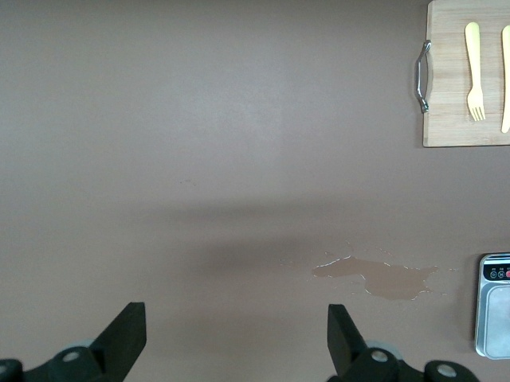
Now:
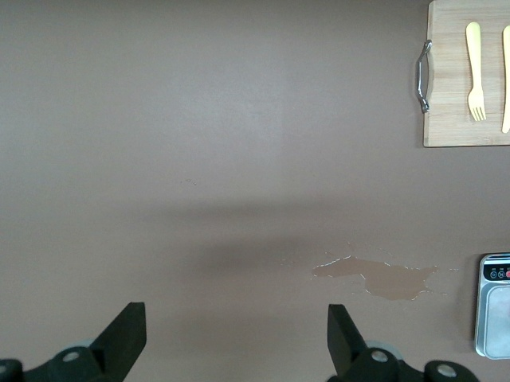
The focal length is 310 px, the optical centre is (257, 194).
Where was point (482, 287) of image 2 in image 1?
[482, 287]
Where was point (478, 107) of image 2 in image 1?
[477, 107]
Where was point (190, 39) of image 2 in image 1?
[189, 40]
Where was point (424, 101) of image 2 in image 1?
[423, 101]
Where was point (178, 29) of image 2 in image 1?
[178, 29]
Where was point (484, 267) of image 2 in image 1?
[484, 266]
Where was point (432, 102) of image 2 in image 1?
[431, 102]
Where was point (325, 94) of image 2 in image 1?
[324, 94]
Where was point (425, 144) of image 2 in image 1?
[425, 144]
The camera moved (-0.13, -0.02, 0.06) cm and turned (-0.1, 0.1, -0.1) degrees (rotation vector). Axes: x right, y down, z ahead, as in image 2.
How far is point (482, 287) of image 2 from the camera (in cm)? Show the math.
Match in image 1: (482, 287)
Lens distortion: small
Corrected for the turn = (482, 287) rotated by (0.1, -0.1, 0.1) degrees = (481, 287)
Disparity in x = 481 - 482 = -1 px, too small to triangulate
Estimated depth ≈ 56.7 cm
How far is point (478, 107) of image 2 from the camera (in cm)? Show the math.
Match in image 1: (477, 107)
Lens distortion: small
Corrected for the turn = (477, 107) rotated by (0.1, -0.1, 0.1) degrees = (476, 107)
Disparity in x = 476 - 478 = -2 px, too small to triangulate
Estimated depth ≈ 52.6 cm
